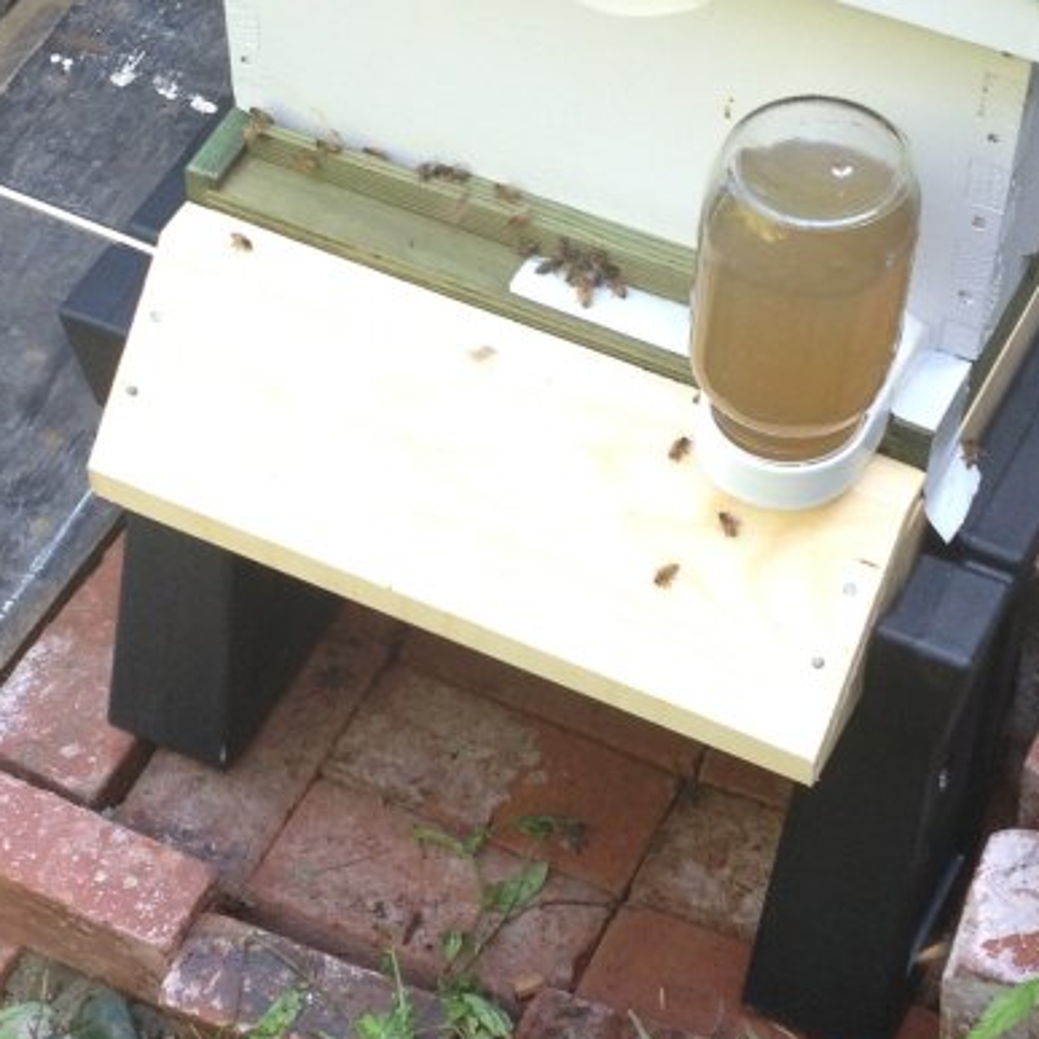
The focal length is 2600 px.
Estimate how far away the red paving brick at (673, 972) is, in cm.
296.9
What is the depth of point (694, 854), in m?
3.072
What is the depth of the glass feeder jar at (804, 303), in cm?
214.3
